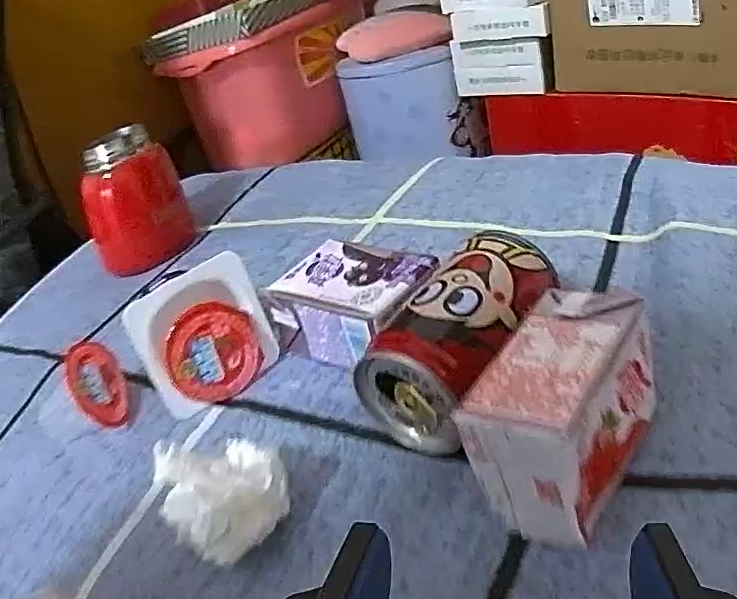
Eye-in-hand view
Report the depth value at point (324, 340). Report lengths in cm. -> 28.0 cm
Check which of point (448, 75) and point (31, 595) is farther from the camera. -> Point (448, 75)
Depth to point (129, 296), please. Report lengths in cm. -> 42.4 cm
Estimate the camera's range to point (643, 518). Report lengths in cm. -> 17.2 cm
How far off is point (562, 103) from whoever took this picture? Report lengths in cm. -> 70.2 cm
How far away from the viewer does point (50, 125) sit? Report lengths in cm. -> 72.7 cm
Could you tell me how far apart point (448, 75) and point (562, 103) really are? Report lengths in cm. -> 15.8 cm
